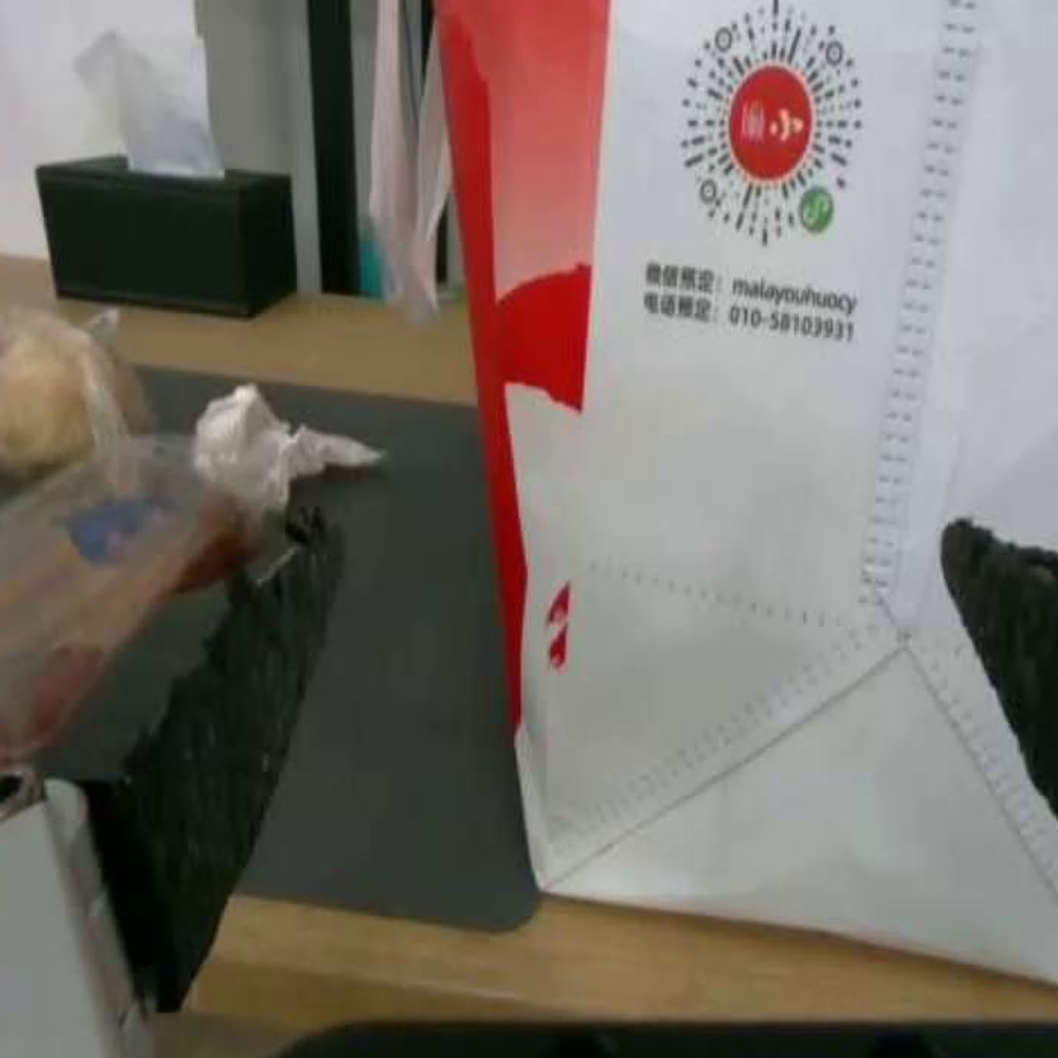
Is the small round red logo at pixel (x=769, y=118) small enough across to fit a 1 cm opening?
[A] Yes [B] No
[B]

Range to the black tissue box at pixel (x=136, y=238)?
[A] 603.7 cm [B] 297.9 cm [C] 147.0 cm [D] 72.5 cm
[D]

